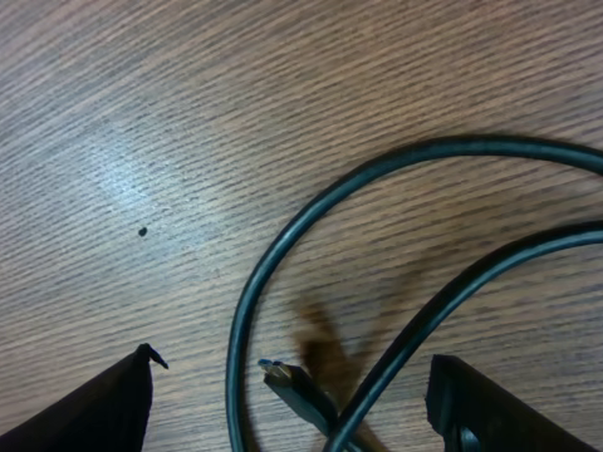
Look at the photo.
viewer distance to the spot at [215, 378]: 5.7 in
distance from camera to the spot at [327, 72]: 4.6 in
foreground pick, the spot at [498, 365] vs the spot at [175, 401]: the spot at [498, 365]
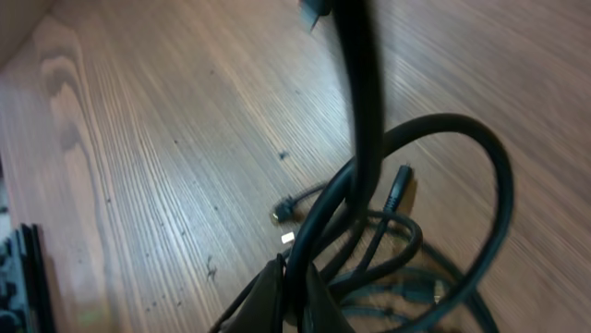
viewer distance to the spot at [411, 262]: 8.7 in
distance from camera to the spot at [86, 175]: 16.0 in
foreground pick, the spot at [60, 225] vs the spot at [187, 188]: the spot at [187, 188]
